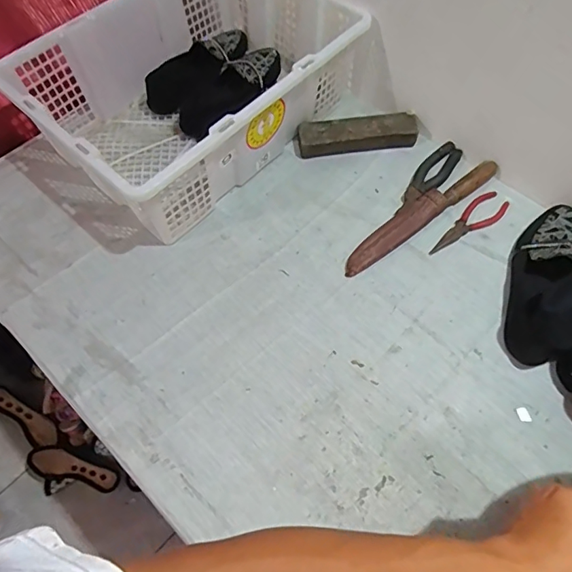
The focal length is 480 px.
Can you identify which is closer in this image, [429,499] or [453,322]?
[429,499]

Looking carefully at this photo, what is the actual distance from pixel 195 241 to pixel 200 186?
0.094 meters

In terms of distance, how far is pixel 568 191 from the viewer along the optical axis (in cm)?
71.2

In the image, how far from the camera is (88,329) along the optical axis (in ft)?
2.186

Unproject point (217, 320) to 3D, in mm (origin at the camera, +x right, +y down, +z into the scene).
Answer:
(-96, 49, 670)

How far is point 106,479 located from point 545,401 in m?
1.058

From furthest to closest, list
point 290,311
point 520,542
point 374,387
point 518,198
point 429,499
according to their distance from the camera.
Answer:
point 518,198, point 290,311, point 374,387, point 429,499, point 520,542

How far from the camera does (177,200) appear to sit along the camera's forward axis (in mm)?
659

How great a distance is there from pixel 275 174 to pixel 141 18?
0.351m

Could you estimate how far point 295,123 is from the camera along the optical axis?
0.797m

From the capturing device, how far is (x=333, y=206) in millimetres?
769

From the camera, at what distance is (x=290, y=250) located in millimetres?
726

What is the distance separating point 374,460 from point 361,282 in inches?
9.57

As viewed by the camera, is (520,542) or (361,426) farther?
(361,426)

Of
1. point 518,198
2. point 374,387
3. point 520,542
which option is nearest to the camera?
point 520,542

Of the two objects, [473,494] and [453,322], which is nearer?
[473,494]

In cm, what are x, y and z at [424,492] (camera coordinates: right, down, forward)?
(16.0, 23.9, 55.7)

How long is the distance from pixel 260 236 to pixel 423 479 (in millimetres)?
404

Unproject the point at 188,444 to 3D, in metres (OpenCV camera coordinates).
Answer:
(-0.118, 0.192, 0.584)

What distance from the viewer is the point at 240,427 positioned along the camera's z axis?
593mm

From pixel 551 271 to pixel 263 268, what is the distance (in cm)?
39.7

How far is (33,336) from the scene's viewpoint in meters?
0.657

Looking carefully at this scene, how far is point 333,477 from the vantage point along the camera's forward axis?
0.566 meters
